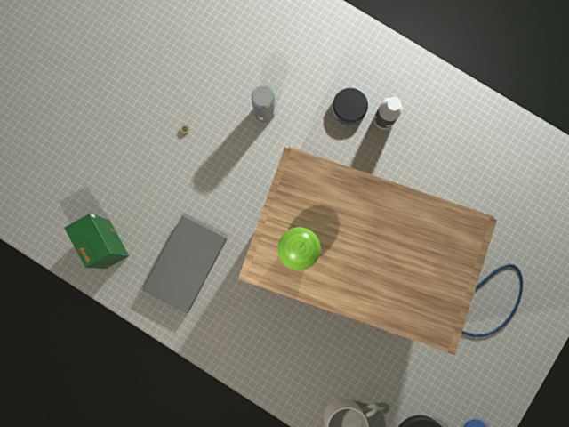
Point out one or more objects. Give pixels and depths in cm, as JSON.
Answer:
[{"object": "box", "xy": [96, 242], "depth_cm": 130.9}, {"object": "mug", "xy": [348, 415], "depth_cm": 141.9}]

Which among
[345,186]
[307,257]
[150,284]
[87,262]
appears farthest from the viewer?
[150,284]

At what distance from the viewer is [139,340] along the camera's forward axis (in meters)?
2.336

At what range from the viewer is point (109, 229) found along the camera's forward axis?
1.417 m

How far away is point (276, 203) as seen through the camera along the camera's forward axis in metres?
1.040

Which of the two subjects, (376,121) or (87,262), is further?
(376,121)

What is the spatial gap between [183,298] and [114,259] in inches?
7.14

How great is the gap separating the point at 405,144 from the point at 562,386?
139.2 cm

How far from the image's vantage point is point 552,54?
2.455 m

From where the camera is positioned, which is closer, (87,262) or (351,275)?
(351,275)

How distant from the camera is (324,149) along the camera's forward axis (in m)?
1.488

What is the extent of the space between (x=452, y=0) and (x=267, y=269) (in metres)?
1.874

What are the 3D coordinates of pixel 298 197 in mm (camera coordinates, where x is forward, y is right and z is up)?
(1041, 23, 26)

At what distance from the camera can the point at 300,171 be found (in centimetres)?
104.6

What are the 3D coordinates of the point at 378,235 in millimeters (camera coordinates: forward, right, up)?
(1035, 158, -37)

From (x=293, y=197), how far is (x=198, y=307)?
52.5 centimetres

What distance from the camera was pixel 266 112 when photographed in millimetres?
1404

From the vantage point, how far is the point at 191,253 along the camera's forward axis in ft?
4.707
